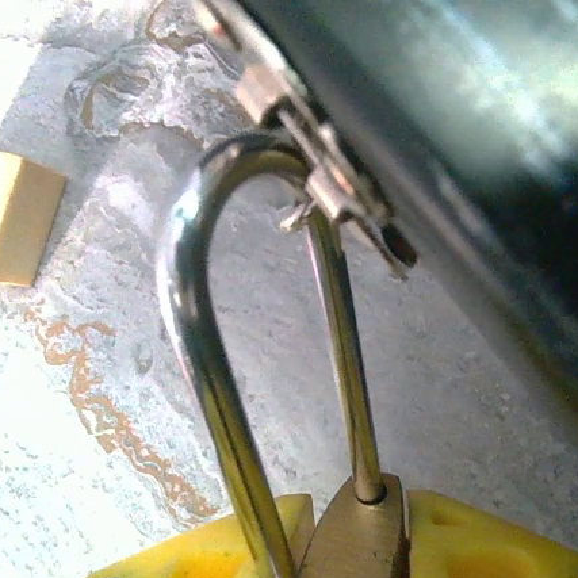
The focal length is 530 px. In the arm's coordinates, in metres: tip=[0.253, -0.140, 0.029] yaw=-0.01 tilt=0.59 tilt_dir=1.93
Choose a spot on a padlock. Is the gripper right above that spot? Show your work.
Padlock: pixel (355, 539)
Spot straight below the gripper: (348, 525)
Gap right in the image ≈ 0.004 m
Gap up in the image ≈ 0.002 m
Image right, in the arm's axes = (cos(yaw), sin(yaw)) = (cos(-0.01), sin(-0.01)) = (1.000, -0.010)
Image up, in the arm's axes = (-sin(yaw), cos(yaw)) = (0.010, 1.000)
Move = gap right * image right + gap up * image up = 0.004 * (1.000, -0.010) + 0.002 * (0.010, 1.000) = (0.004, 0.002) m
Target = tip + move = (0.253, -0.140) + (0.004, 0.002) = (0.257, -0.138) m
Length of the move = sqrt(0.004^2 + 0.002^2) = 0.004 m
Lined up (within 0.02 m)? 0.004 < 0.02, so yes
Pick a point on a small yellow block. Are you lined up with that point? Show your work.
Small yellow block: pixel (3, 210)
Spot straight below the gripper: (348, 525)
Gap right in the image ≈ -0.083 m
Gap up in the image ≈ 0.064 m
Image right, in the arm's axes = (cos(yaw), sin(yaw)) = (cos(-0.01), sin(-0.01)) = (1.000, -0.010)
Image up, in the arm's axes = (-sin(yaw), cos(yaw)) = (0.010, 1.000)
Move = gap right * image right + gap up * image up = -0.083 * (1.000, -0.010) + 0.064 * (0.010, 1.000) = (-0.082, 0.065) m
Target = tip + move = (0.253, -0.140) + (-0.082, 0.065) = (0.171, -0.075) m
Length of the move = sqrt((-0.082)^2 + 0.065^2) = 0.105 m
Lined up (within 0.02 m)? 0.105 >= 0.02, so no
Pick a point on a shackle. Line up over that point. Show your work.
Shackle: pixel (201, 339)
Spot straight below the gripper: (348, 525)
Gap right in the image ≈ -0.002 m
Gap up in the image ≈ 0.030 m
Image right, in the arm's axes = (cos(yaw), sin(yaw)) = (cos(-0.01), sin(-0.01)) = (1.000, -0.010)
Image up, in the arm's axes = (-sin(yaw), cos(yaw)) = (0.010, 1.000)
Move = gap right * image right + gap up * image up = -0.002 * (1.000, -0.010) + 0.030 * (0.010, 1.000) = (-0.002, 0.030) m
Target = tip + move = (0.253, -0.140) + (-0.002, 0.030) = (0.251, -0.110) m
Length of the move = sqrt((-0.002)^2 + 0.030^2) = 0.030 m
Lined up to begin with (within 0.02 m)? 0.030 >= 0.02, so no
